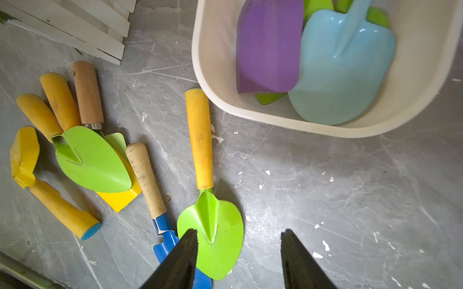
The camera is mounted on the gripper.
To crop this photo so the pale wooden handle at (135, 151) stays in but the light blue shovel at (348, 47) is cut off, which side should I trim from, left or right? Right
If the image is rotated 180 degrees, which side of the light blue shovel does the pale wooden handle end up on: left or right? Right
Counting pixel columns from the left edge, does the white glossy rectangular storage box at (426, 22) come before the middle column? No
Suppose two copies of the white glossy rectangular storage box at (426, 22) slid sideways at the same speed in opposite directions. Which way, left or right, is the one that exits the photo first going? Right
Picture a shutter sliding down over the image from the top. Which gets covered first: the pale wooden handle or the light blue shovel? The light blue shovel
